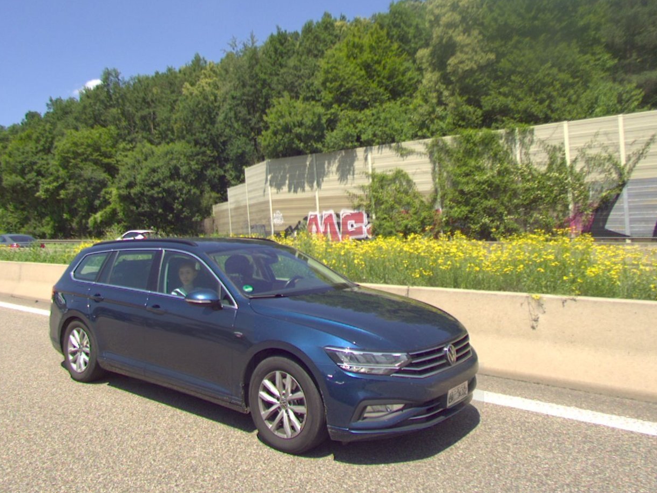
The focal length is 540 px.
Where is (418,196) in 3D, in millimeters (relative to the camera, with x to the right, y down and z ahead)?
(4565, -2510, 28297)

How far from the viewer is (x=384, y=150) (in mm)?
29414

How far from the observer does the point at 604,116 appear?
981 inches

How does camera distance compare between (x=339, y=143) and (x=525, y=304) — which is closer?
(x=525, y=304)

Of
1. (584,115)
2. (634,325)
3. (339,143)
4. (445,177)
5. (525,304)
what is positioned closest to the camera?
(634,325)

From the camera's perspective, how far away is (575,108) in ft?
79.6

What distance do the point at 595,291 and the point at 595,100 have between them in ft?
73.4

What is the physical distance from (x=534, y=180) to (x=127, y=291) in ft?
73.8

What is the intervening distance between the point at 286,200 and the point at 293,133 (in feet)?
14.4

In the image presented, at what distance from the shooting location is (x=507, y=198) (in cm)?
2542

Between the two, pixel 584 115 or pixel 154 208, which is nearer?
pixel 584 115

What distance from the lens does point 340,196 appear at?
31494 mm

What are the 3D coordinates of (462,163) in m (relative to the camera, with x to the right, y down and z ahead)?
(6.44, -3.89, 26.58)

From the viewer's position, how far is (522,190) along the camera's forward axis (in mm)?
24825

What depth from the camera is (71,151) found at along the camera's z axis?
53.4m

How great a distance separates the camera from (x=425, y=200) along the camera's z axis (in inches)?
1103

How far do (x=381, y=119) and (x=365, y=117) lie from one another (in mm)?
1476

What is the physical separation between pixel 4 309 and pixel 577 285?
10.7 metres

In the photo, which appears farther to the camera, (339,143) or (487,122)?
(339,143)

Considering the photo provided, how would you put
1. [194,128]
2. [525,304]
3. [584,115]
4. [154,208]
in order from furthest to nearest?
[194,128] > [154,208] > [584,115] > [525,304]

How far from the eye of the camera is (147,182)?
4330 cm

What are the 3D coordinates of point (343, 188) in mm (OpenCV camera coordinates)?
(801, -3284, 31279)

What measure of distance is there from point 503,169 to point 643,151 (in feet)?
17.4
